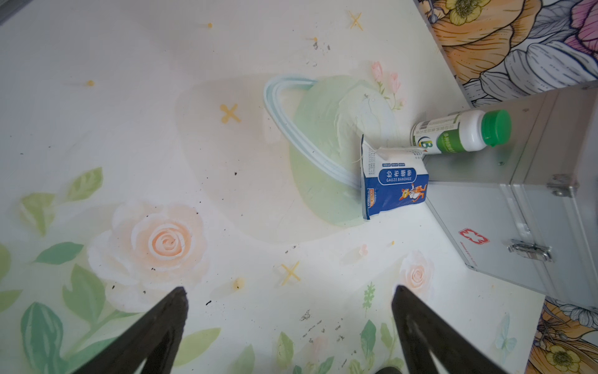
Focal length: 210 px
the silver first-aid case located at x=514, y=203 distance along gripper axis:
0.15 meters
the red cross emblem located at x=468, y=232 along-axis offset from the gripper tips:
0.21 meters
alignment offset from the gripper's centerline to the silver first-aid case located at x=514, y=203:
0.27 meters to the right, then 0.05 meters down
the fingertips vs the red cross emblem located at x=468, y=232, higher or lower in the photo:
lower
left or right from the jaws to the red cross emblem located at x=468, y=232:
right
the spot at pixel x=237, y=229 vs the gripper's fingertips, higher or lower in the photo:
higher
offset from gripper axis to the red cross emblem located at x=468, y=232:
0.29 meters to the right, then 0.14 meters down
